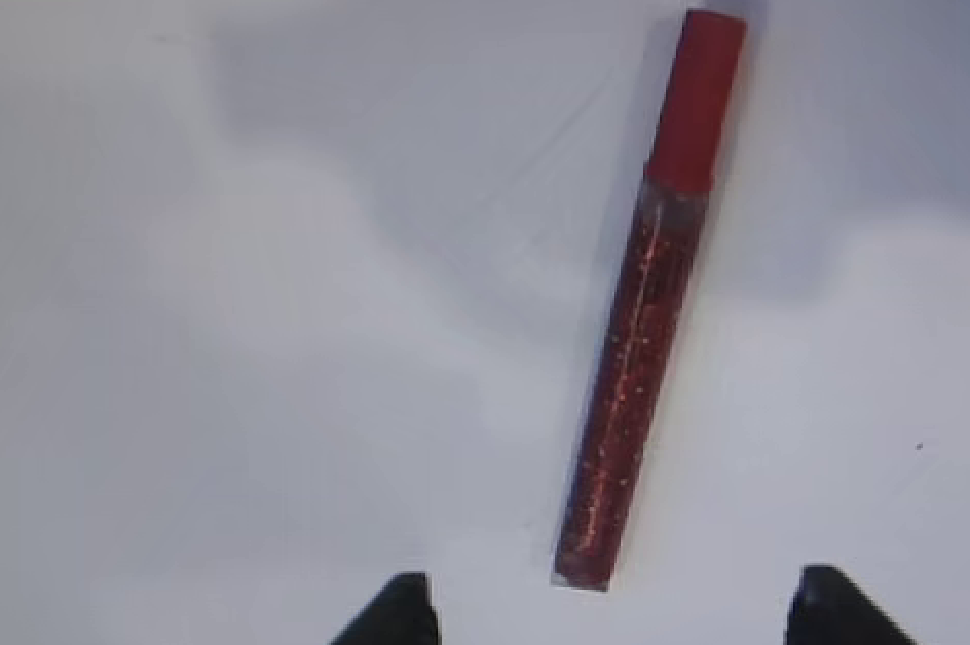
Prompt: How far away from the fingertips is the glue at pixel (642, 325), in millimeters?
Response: The fingertips are 95 mm from the glue at pixel (642, 325).

